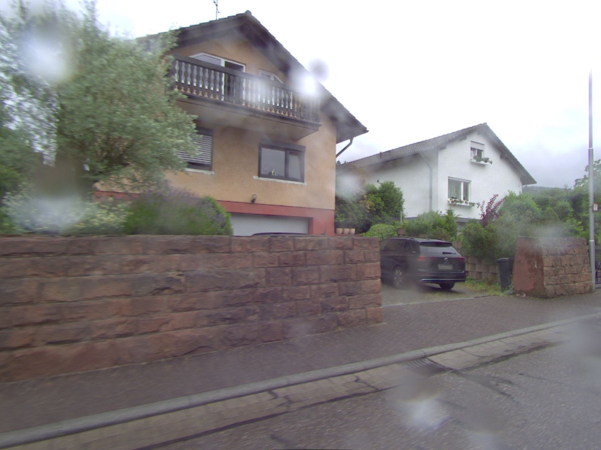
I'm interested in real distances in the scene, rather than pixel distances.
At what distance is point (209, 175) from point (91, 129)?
24.6ft

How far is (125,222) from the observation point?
5.26 m

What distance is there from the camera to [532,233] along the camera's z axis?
31.2 ft

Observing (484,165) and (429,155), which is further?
(484,165)

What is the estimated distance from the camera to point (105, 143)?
5.57 meters

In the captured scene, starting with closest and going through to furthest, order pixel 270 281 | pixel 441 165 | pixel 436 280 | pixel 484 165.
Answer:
pixel 270 281
pixel 436 280
pixel 441 165
pixel 484 165

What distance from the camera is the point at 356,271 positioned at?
607 centimetres

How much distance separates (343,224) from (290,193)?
9.34 ft

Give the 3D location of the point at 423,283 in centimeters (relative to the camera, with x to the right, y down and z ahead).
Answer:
(369, 170, 1098)

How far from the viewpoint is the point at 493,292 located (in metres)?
9.01

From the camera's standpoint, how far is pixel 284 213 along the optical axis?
1462 centimetres

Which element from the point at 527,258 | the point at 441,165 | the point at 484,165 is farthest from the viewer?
the point at 484,165

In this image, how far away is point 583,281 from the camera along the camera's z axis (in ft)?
32.1

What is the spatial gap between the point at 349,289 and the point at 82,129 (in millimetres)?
4392

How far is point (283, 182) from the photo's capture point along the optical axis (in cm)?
1421

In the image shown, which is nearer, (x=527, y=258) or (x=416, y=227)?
(x=527, y=258)

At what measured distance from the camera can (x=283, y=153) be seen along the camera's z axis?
17.6 m

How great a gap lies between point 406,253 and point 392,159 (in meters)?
15.1

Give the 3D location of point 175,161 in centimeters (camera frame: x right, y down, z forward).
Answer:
(-213, -103, 641)

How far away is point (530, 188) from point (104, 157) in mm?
28132

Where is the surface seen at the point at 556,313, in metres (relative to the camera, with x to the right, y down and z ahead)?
(4.97, 1.65, 6.97)

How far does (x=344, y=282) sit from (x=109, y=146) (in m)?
4.18

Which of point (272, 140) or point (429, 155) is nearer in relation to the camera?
point (272, 140)
